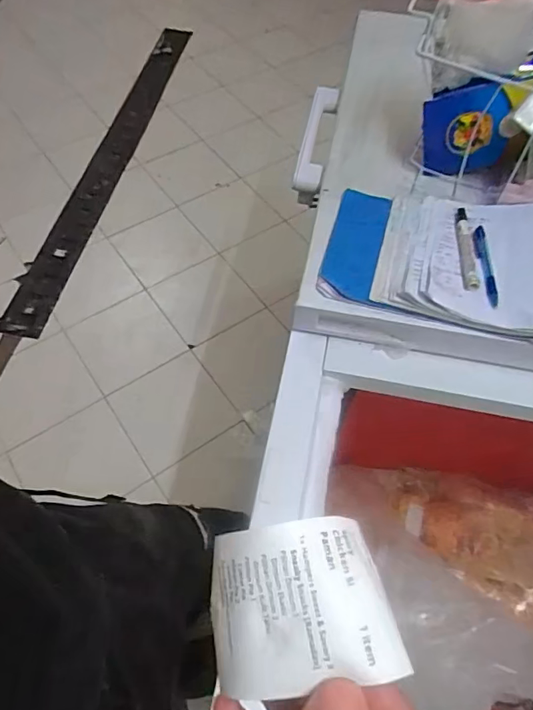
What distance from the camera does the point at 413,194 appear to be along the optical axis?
758mm

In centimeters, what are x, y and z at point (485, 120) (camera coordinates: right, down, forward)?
(30.4, -32.5, 69.3)

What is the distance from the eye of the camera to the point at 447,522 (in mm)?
937

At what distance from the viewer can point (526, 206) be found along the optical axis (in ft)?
2.29

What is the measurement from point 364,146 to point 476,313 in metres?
0.35

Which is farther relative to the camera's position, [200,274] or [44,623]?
[200,274]

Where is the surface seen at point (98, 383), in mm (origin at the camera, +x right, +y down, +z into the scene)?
(-512, 88, 1521)

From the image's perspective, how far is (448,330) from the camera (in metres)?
0.64

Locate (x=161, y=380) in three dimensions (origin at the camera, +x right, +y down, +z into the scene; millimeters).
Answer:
(-324, 79, 1541)

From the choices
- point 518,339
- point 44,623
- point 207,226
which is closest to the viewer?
point 44,623

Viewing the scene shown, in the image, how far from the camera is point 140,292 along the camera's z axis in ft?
5.64

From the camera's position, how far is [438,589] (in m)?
0.80

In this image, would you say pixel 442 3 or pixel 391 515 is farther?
pixel 391 515

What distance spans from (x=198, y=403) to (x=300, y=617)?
4.430ft

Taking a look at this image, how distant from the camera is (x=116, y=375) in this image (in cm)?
153.6

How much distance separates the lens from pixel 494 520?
93.5 cm

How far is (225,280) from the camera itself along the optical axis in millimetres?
1728

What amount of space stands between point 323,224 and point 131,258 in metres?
1.20

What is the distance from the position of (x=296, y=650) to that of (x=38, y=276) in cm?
179.3

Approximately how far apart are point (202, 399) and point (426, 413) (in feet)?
2.16

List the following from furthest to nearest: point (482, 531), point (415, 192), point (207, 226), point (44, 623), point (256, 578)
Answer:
point (207, 226) → point (482, 531) → point (415, 192) → point (44, 623) → point (256, 578)

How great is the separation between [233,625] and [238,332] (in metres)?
1.42

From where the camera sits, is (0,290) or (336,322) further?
(0,290)
